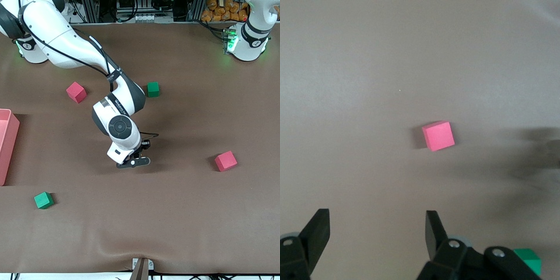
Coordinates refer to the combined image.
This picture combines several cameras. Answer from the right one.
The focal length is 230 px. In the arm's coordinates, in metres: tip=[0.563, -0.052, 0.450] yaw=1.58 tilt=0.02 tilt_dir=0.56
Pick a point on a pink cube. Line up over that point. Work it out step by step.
Pink cube: pixel (439, 136)
Going straight down, the gripper lands at: (386, 147)
Offset right in the image ≈ 0.131 m
Offset up in the image ≈ 0.033 m
Image right, in the arm's axes = (cos(yaw), sin(yaw)) = (cos(1.58), sin(1.58)) = (-0.009, 1.000)
Image up, in the arm's axes = (-sin(yaw), cos(yaw)) = (-1.000, -0.009)
Move = offset right · image right + offset up · image up = 0.131 · (-0.009, 1.000) + 0.033 · (-1.000, -0.009) = (-0.034, 0.131) m
Goal = tip + move = (0.563, -0.052) + (-0.034, 0.131) = (0.529, 0.079) m
Length of the move = √((-0.034)² + 0.131²) = 0.135 m
Lined up before the move (within 0.02 m)? 0.135 ≥ 0.02, so no
